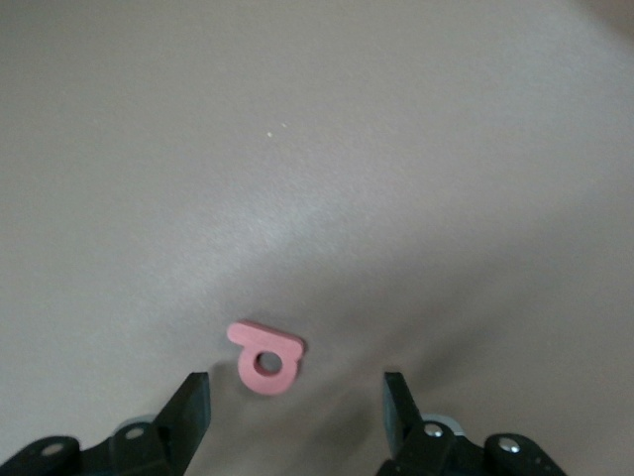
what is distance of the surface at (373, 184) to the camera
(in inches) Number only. 6.7
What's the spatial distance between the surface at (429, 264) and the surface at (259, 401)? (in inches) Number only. 3.7
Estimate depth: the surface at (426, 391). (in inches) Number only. 6.4
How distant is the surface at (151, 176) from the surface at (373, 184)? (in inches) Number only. 3.9
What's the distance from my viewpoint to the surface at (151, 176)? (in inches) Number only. 6.7
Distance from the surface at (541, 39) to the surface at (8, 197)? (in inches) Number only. 9.9
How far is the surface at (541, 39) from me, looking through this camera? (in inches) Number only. 6.9
